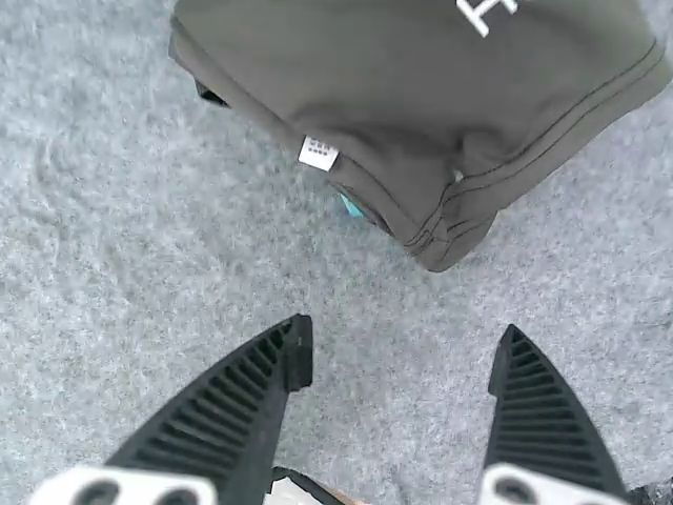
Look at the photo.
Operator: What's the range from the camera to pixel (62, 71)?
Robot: The distance between the camera and pixel (62, 71) comes out to 23.9 centimetres.
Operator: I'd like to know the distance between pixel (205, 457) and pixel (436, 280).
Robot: The distance separating pixel (205, 457) and pixel (436, 280) is roughly 20.0 centimetres.
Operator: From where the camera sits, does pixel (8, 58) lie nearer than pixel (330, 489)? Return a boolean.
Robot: true
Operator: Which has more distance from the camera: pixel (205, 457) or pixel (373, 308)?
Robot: Comparing how far pixel (373, 308) and pixel (205, 457) are from the camera, the farther is pixel (373, 308).
